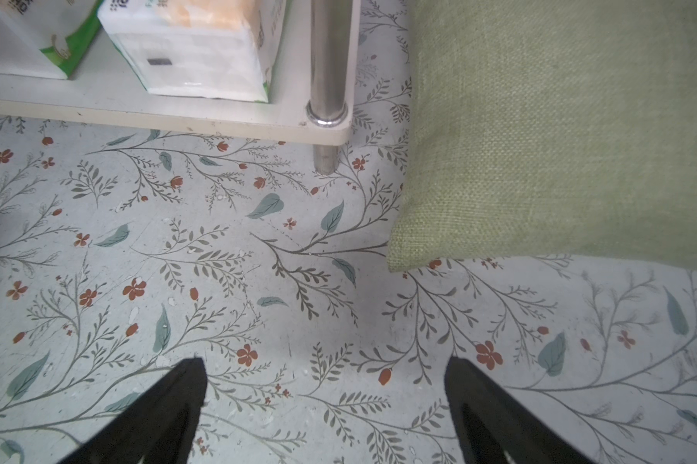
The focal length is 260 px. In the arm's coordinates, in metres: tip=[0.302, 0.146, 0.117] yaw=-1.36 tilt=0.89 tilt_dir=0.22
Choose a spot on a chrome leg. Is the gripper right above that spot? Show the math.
Chrome leg: at (326, 158)
Spot straight below the gripper: (327, 365)
Offset right in the picture ≈ -0.002 m
Offset up in the picture ≈ 0.155 m
Picture right, in the arm's axes = (cos(yaw), sin(yaw)) = (cos(-1.36), sin(-1.36)) = (0.209, -0.978)
Picture up, in the arm's axes = (-sin(yaw), cos(yaw)) = (0.978, 0.209)
Move = offset right × picture right + offset up × picture up = -0.002 × (0.209, -0.978) + 0.155 × (0.978, 0.209) = (0.151, 0.034) m
New position = tip + move = (0.302, 0.146) + (0.151, 0.034) = (0.453, 0.180) m
Distance to move = √(0.151² + 0.034²) = 0.155 m
Lined up (within 0.02 m)? 0.155 ≥ 0.02, so no
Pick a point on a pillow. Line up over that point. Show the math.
Pillow: at (553, 150)
Spot straight below the gripper: (327, 365)
Offset right in the picture ≈ 0.116 m
Offset up in the picture ≈ 0.097 m
Picture right, in the arm's axes = (cos(yaw), sin(yaw)) = (cos(-1.36), sin(-1.36)) = (0.209, -0.978)
Picture up, in the arm's axes = (-sin(yaw), cos(yaw)) = (0.978, 0.209)
Move = offset right × picture right + offset up × picture up = 0.116 × (0.209, -0.978) + 0.097 × (0.978, 0.209) = (0.119, -0.093) m
New position = tip + move = (0.302, 0.146) + (0.119, -0.093) = (0.421, 0.053) m
Distance to move = √(0.119² + (-0.093)²) = 0.151 m
Already lined up (within 0.02 m)? 0.151 ≥ 0.02, so no
